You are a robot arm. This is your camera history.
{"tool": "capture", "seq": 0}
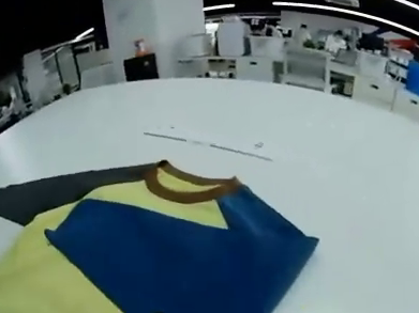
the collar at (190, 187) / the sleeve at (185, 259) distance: 11.7 centimetres
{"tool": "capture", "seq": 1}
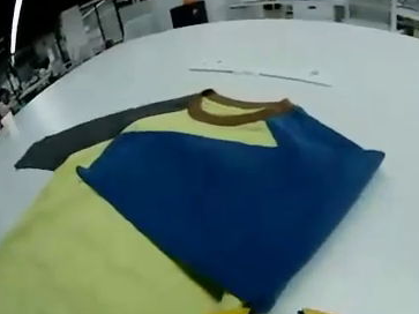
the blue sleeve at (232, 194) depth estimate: 18.1 centimetres
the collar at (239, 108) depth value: 29.2 centimetres
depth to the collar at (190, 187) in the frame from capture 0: 29.6 centimetres
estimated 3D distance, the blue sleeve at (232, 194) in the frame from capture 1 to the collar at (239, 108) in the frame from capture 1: 14.2 centimetres
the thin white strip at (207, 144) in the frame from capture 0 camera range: 40.9 centimetres
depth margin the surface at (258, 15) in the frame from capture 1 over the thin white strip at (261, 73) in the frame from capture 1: 210.8 centimetres
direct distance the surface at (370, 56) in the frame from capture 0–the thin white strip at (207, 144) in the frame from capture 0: 205.3 centimetres
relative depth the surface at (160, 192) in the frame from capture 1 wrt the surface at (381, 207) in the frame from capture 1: 6.8 centimetres
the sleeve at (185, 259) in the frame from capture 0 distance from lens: 19.3 centimetres
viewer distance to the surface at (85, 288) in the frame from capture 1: 15.6 centimetres
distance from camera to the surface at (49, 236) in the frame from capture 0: 22.5 centimetres
